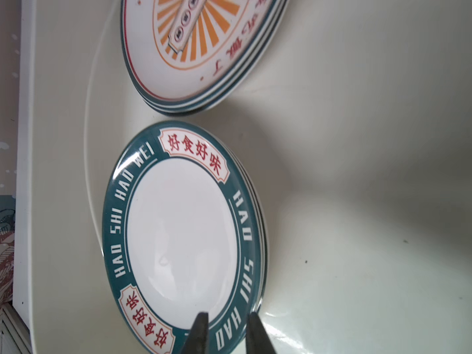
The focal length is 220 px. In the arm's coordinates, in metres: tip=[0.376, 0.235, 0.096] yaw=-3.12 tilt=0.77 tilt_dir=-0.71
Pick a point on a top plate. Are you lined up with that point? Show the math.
Top plate: at (186, 40)
Where the gripper would land if it went straight down: (288, 273)
Offset right in the picture ≈ -0.079 m
Offset up in the picture ≈ 0.175 m
Picture right, in the arm's axes = (cos(yaw), sin(yaw)) = (cos(-3.12), sin(-3.12)) = (-1.000, -0.022)
Picture up, in the arm's axes = (-sin(yaw), cos(yaw)) = (0.022, -1.000)
Move = offset right × picture right + offset up × picture up = -0.079 × (-1.000, -0.022) + 0.175 × (0.022, -1.000) = (0.083, -0.173) m
New position = tip + move = (0.376, 0.235) + (0.083, -0.173) = (0.459, 0.062) m
Length of the move = √(0.083² + (-0.173)²) = 0.192 m
Lined up (within 0.02 m)? 0.192 ≥ 0.02, so no
